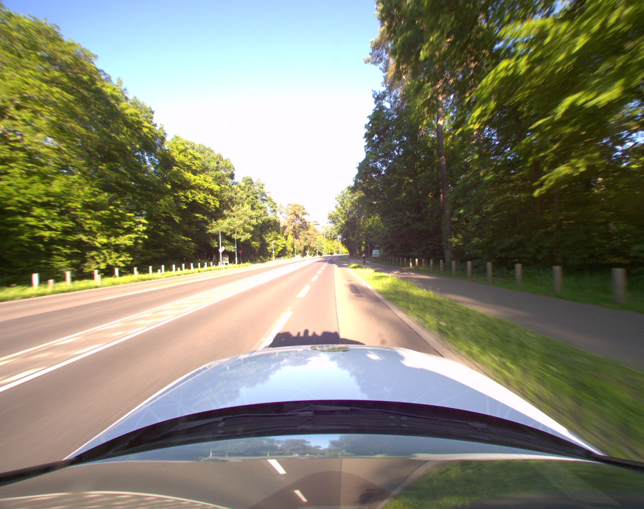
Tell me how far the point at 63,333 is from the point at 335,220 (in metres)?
74.5

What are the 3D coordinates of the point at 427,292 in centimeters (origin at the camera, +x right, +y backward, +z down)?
(358, -856, 140)

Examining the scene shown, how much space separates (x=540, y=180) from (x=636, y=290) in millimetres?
4046

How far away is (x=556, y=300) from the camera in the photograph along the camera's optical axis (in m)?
6.70

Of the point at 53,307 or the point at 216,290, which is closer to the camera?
the point at 53,307

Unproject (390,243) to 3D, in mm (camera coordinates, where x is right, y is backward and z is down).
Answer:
(8278, -31043, -1258)

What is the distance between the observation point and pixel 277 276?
1721cm

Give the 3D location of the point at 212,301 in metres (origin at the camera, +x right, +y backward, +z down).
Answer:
(-3.83, -8.11, 1.60)

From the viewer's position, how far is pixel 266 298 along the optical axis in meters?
8.56

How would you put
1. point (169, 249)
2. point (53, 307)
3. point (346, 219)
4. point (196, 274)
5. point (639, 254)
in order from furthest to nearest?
point (346, 219) → point (169, 249) → point (196, 274) → point (53, 307) → point (639, 254)

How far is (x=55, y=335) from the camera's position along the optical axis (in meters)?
4.83

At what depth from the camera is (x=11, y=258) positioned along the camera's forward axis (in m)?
13.9

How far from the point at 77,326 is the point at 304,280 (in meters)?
10.1

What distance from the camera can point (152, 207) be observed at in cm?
2457

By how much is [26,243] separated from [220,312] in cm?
1673

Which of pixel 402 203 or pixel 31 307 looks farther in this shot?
pixel 402 203

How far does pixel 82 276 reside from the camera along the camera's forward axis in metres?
17.1

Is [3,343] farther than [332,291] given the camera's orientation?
No

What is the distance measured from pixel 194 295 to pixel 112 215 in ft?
49.2

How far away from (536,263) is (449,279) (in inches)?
165

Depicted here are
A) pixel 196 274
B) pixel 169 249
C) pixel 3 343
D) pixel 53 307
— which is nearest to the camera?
pixel 3 343

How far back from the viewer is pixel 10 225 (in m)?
16.0

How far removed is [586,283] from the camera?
7.74 m
